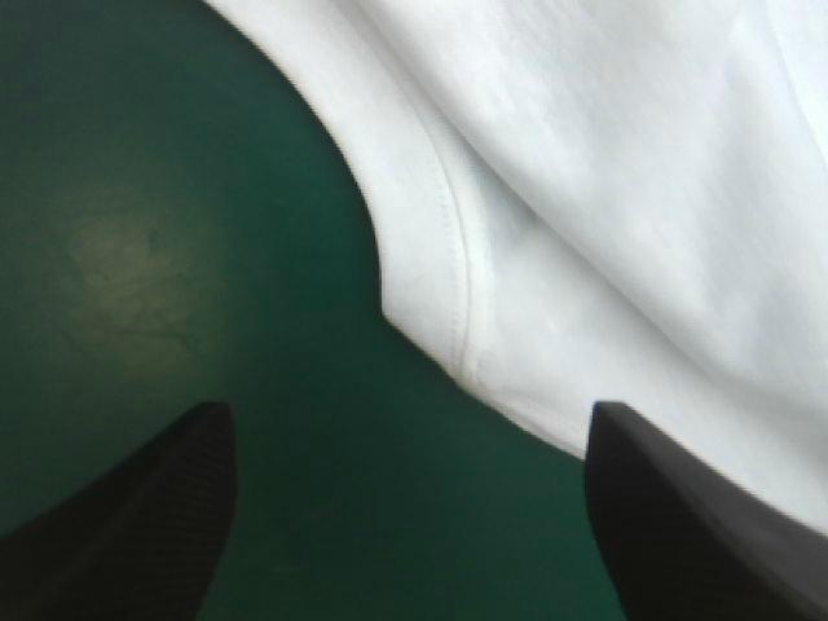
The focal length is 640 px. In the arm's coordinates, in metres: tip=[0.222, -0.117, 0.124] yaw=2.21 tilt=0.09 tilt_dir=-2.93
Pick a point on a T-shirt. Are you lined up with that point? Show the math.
T-shirt: at (590, 175)
Spot straight below the gripper: (406, 349)
Offset right in the picture ≈ 0.044 m
Offset up in the picture ≈ 0.044 m
Picture right, in the arm's axes = (cos(yaw), sin(yaw)) = (cos(2.21), sin(2.21)) = (-0.597, 0.803)
Picture up, in the arm's axes = (-sin(yaw), cos(yaw)) = (-0.803, -0.597)
Move = offset right × picture right + offset up × picture up = 0.044 × (-0.597, 0.803) + 0.044 × (-0.803, -0.597) = (-0.062, 0.009) m
Target = tip + move = (0.222, -0.117) + (-0.062, 0.009) = (0.160, -0.108) m
Distance to move = √((-0.062)² + 0.009²) = 0.063 m
Lined up (within 0.02 m)? 0.063 ≥ 0.02, so no
